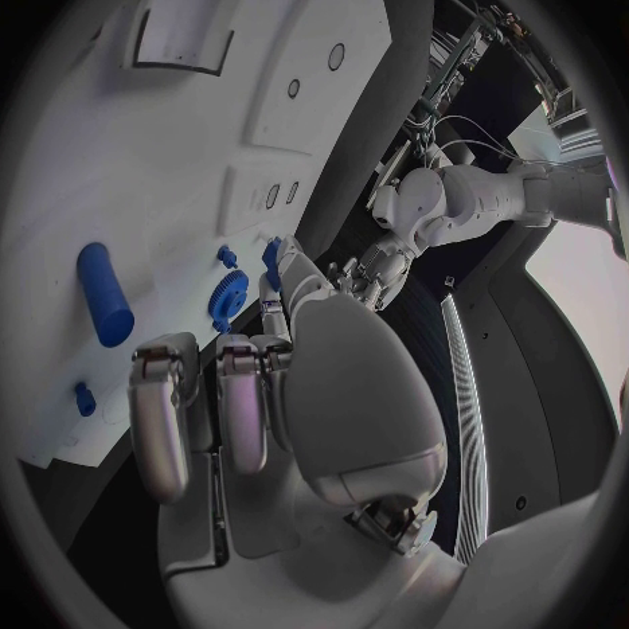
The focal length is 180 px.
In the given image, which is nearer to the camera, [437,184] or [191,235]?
[191,235]

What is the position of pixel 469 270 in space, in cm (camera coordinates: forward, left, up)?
(240.0, -265.8, 60.5)

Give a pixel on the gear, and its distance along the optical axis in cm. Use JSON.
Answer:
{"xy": [225, 292], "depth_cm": 19.3}

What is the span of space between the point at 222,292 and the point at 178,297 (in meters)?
0.057

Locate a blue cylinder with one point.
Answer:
[106,292]

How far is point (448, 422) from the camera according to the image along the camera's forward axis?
120.0cm

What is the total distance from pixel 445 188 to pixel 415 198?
0.272 ft

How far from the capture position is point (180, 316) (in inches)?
6.07

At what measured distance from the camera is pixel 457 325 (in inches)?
83.50

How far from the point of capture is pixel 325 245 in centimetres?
64.7

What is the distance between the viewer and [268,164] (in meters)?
0.136

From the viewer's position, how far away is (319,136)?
0.163m

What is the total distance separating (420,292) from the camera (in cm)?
241.4

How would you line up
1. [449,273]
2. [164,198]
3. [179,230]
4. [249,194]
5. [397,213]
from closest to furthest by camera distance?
[164,198] → [179,230] → [249,194] → [397,213] → [449,273]

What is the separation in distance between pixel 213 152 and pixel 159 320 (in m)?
0.116

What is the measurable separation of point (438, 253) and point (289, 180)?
3183 millimetres

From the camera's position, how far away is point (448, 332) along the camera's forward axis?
225.4 cm

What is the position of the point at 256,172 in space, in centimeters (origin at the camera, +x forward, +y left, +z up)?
(12.8, 4.8, 9.4)

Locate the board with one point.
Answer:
(114,157)

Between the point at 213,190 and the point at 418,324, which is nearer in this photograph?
the point at 213,190
